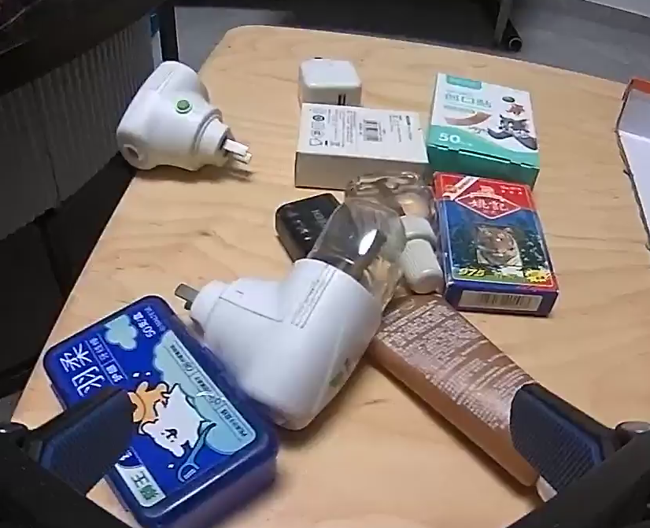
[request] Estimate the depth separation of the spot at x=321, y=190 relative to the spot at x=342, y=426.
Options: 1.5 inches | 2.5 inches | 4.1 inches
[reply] 4.1 inches
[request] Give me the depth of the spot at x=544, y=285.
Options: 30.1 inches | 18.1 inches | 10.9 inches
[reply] 10.9 inches
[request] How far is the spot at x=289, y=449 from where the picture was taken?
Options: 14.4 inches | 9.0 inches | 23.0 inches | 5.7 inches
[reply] 9.0 inches
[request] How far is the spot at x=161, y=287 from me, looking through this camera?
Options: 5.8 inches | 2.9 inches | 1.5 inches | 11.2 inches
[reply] 11.2 inches
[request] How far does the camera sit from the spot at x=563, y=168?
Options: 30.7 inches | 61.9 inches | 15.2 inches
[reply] 15.2 inches
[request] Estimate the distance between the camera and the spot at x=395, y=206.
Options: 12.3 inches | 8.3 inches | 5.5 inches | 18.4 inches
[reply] 12.3 inches
